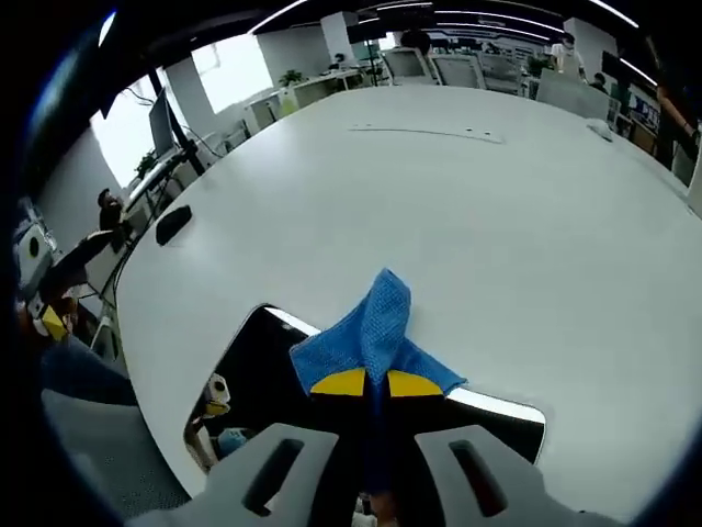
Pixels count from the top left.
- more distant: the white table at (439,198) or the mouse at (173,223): mouse
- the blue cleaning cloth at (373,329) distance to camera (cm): 10.3
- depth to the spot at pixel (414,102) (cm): 53.2
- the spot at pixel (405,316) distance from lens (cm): 11.1
